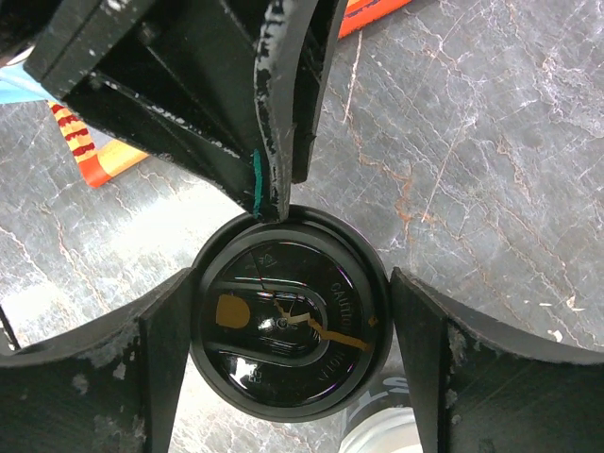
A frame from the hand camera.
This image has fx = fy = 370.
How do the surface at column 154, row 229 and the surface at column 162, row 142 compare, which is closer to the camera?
the surface at column 162, row 142
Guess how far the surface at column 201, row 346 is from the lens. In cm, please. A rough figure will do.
14 centimetres
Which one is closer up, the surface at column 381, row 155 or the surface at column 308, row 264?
the surface at column 308, row 264
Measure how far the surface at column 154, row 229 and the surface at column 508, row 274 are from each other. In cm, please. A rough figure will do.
25 centimetres
